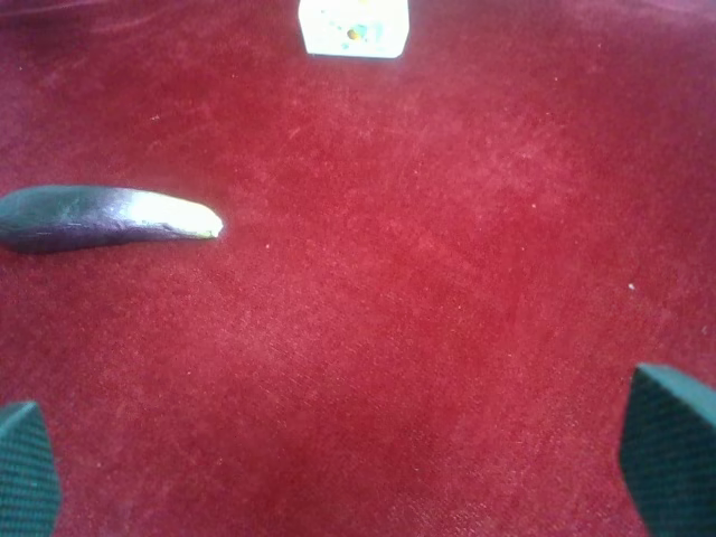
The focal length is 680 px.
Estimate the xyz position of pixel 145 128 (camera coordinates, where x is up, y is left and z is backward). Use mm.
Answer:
(123, 173, -546)

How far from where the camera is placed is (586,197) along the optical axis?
460mm

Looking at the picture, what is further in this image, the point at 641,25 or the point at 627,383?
the point at 641,25

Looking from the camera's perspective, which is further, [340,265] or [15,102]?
[15,102]

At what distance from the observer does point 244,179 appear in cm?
50.2

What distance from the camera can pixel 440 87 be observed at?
0.536 metres

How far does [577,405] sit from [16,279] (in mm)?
372

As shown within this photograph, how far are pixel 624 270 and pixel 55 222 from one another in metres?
0.364

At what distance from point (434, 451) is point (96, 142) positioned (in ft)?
1.189

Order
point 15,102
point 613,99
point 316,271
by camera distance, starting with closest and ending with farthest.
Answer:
point 316,271 < point 613,99 < point 15,102

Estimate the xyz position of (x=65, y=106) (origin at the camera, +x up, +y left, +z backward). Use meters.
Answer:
(0.146, 0.247, -0.572)

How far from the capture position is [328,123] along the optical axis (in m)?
0.527

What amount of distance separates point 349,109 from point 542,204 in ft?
0.560

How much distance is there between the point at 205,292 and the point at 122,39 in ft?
0.992

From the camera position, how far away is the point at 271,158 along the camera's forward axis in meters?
0.511

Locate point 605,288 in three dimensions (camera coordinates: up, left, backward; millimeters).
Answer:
(-3, -146, -418)

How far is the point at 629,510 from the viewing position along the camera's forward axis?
343 millimetres

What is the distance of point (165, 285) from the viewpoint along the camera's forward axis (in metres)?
0.454

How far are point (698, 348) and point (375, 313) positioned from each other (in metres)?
0.185

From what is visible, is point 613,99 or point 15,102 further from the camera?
point 15,102

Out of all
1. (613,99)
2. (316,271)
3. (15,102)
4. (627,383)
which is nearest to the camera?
(627,383)

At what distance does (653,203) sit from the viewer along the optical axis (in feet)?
1.481

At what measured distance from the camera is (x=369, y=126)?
520 mm
